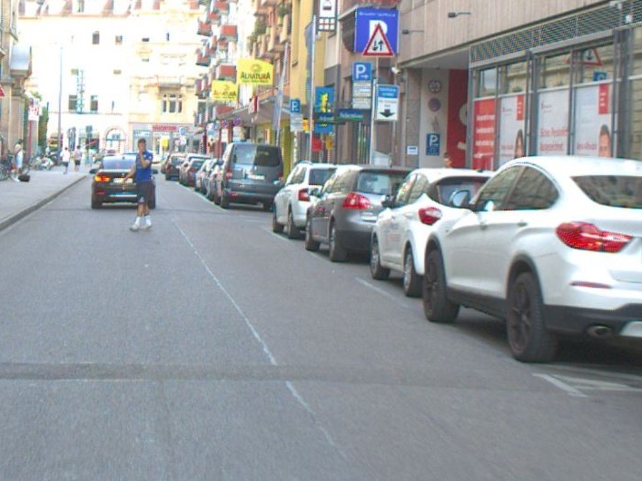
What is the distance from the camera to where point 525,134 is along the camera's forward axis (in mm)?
29664

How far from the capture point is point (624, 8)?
79.8ft

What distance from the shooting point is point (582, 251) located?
37.2 ft

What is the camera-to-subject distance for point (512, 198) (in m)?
12.9

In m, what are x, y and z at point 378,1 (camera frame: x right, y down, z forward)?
(1.66, -6.60, 42.48)

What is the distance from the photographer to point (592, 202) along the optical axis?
38.1 ft

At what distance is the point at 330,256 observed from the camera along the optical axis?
2468cm

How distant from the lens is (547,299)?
11669mm

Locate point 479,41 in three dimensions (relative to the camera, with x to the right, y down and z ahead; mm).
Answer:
(3577, -4330, 33693)

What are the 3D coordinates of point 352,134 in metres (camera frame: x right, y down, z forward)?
(1.09, -3.47, 50.53)

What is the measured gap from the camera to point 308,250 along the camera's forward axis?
25429 mm

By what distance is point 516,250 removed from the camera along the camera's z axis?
492 inches
